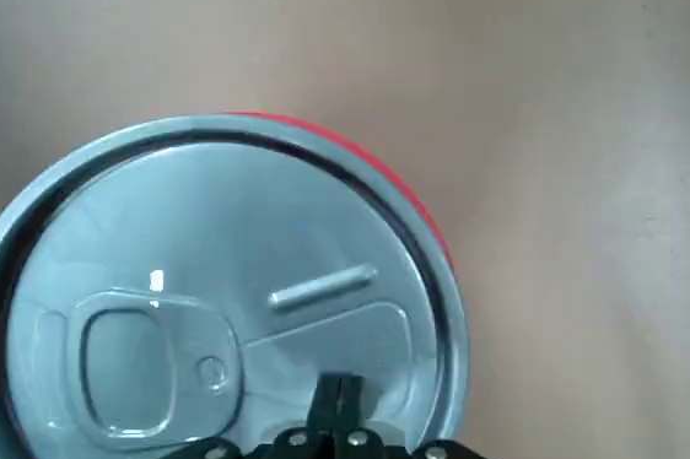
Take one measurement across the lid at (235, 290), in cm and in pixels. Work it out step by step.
Real size ≈ 14.6 cm
Opposite edges: (4, 323), (446, 261)
Size in the image = √((446 − 4)² + (323 − 261)²) = 446 px
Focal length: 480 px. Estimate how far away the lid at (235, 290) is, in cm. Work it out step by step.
Depth = focal length × real size / size in the image = 480 × 14.6 / 446 = 15.7 cm
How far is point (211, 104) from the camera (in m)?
0.345
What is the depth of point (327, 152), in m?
0.151
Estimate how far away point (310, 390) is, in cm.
15.8
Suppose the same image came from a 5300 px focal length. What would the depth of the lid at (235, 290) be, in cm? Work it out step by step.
Depth = focal length × real size / size in the image = 5300 × 14.6 / 446 = 173.5 cm
